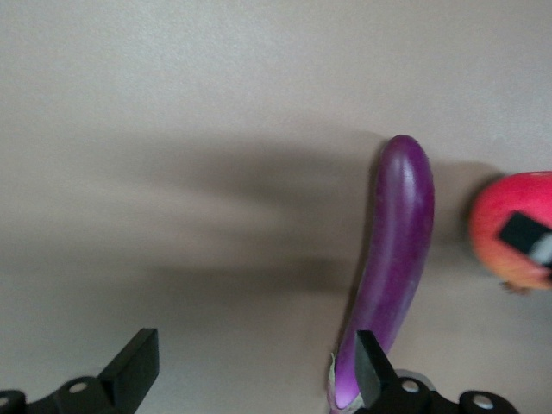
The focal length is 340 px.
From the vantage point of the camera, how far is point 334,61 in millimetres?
213

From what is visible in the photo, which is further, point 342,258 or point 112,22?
point 342,258

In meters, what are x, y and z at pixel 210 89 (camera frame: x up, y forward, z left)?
(0.076, 0.209, 0.043)

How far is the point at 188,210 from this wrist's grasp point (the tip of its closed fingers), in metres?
0.10

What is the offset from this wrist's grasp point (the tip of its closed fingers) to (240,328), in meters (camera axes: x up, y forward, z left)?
(-0.031, 0.100, 0.020)

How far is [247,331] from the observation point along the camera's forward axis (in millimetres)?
266

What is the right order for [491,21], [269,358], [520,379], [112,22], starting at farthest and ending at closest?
[520,379]
[269,358]
[491,21]
[112,22]

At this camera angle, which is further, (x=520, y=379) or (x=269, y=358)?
(x=520, y=379)

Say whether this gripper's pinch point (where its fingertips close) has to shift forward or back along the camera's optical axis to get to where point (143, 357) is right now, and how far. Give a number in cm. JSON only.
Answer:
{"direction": "back", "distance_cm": 3.0}

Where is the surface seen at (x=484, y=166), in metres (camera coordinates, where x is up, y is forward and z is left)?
(0.033, 0.251, -0.156)

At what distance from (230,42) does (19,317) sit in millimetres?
240

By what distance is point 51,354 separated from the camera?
0.25 metres

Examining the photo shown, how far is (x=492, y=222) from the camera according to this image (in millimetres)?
224

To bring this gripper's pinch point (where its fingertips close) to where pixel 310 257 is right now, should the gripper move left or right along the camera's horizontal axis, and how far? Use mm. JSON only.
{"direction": "right", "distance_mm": 35}

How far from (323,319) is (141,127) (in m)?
0.20

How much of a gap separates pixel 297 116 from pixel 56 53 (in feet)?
0.48

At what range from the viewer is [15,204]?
0.21 m

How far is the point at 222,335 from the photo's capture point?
0.27 metres

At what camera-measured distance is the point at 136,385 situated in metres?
0.13

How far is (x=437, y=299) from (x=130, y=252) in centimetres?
24.9

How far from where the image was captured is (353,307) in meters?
0.27

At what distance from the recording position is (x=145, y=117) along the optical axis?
0.21 m

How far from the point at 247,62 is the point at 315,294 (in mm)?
175

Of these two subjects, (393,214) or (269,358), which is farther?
(269,358)

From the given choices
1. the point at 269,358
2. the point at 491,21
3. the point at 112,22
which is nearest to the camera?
the point at 112,22

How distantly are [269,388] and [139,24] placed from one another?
0.945 feet

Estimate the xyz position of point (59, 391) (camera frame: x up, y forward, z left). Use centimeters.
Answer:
(-5.5, 10.2, 6.8)
